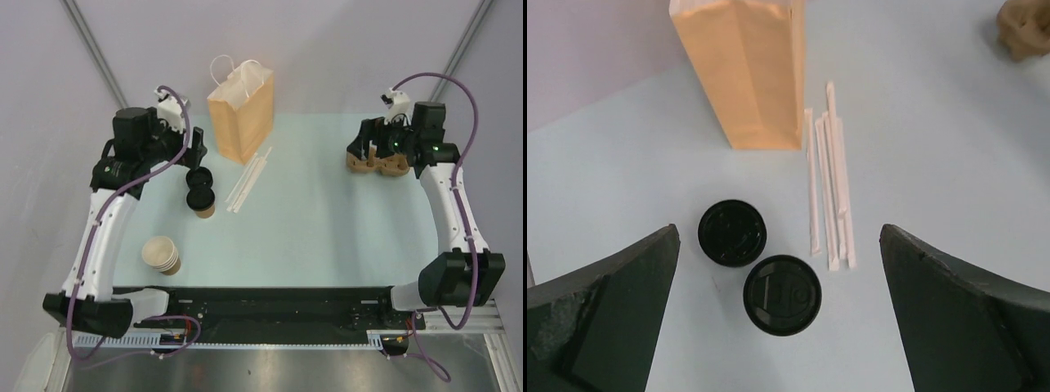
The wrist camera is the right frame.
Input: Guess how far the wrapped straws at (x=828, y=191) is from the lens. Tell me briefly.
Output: The wrapped straws at (x=828, y=191) sits 520 mm from the camera.
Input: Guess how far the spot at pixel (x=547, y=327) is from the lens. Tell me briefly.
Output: The spot at pixel (x=547, y=327) sits 66 mm from the camera.
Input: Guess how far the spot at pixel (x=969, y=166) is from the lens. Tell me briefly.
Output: The spot at pixel (x=969, y=166) sits 524 mm from the camera.
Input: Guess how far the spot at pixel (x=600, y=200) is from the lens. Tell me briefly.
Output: The spot at pixel (x=600, y=200) sits 542 mm from the camera.
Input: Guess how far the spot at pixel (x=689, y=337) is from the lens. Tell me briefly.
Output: The spot at pixel (x=689, y=337) sits 467 mm from the camera.
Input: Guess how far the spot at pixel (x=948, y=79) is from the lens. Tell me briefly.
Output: The spot at pixel (x=948, y=79) sits 573 mm from the camera.
